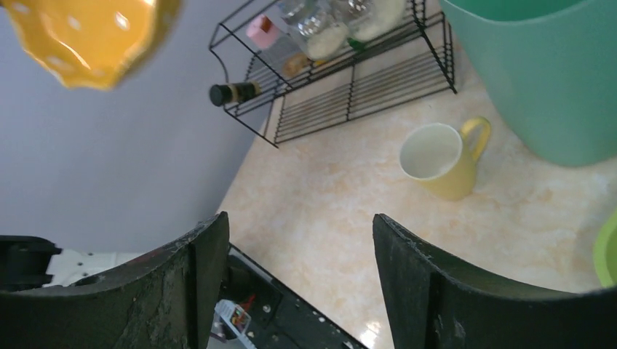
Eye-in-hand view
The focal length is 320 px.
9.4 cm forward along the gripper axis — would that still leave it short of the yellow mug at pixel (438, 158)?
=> Yes.
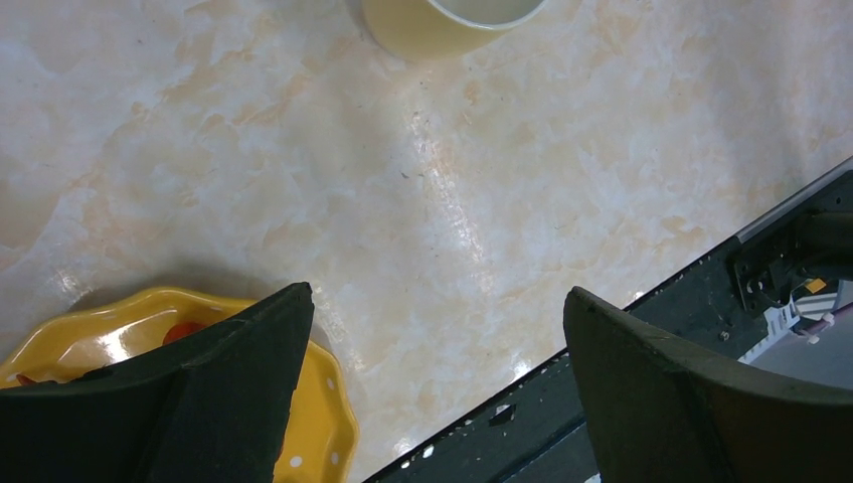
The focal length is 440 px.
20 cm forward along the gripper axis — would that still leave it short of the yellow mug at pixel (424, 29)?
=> No.
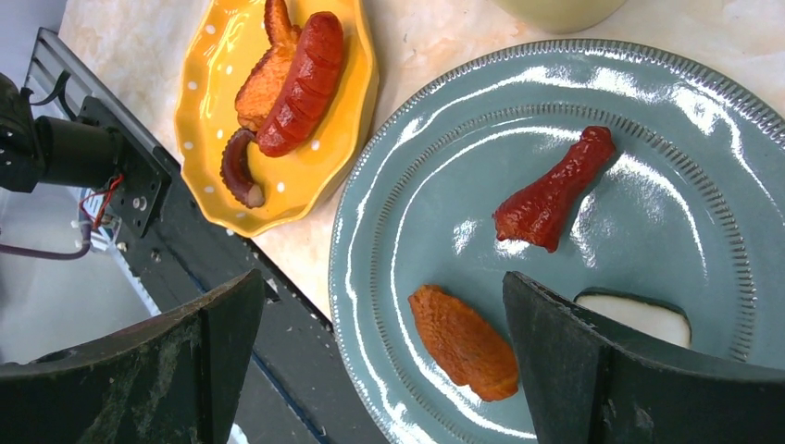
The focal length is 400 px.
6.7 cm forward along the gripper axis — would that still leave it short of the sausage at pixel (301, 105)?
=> Yes.
